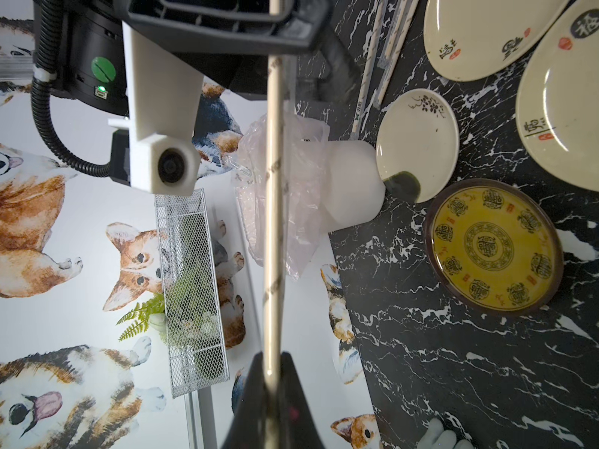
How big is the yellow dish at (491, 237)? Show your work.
Actual size ≈ 14.2 cm
Edge pixels: (442, 280), (545, 214)
Apparent size = √((545 - 442)² + (280 - 214)²) = 122 px
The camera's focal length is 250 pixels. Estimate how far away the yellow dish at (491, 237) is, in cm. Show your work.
Depth = focal length × actual size / apparent size = 250 × 14.2 / 122 = 29.1 cm
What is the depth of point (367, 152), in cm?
45.6
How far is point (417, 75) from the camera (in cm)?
36.3
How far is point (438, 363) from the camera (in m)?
0.40
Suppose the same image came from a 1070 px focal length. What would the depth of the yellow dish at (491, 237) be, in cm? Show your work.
Depth = focal length × actual size / apparent size = 1070 × 14.2 / 122 = 124.5 cm
